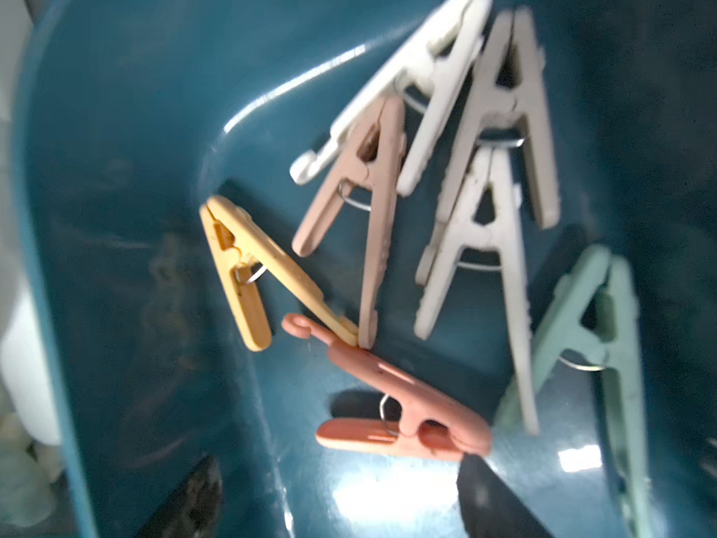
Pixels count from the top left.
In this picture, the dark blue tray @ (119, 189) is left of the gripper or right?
Left
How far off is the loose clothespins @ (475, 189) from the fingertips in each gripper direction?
Right 4 centimeters, up 6 centimeters and forward 4 centimeters
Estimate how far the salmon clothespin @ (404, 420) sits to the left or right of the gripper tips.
Right 2 centimeters
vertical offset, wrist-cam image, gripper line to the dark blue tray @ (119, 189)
Up 6 centimeters
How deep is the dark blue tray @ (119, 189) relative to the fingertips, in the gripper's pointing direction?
Approximately 6 centimeters
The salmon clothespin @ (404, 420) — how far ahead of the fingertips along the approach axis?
Approximately 2 centimeters
